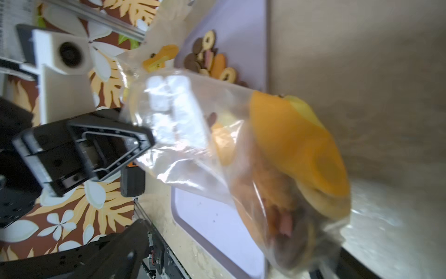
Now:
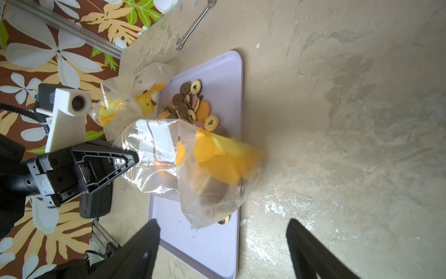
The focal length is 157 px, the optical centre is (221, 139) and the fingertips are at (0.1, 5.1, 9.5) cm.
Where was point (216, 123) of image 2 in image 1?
[233, 77]
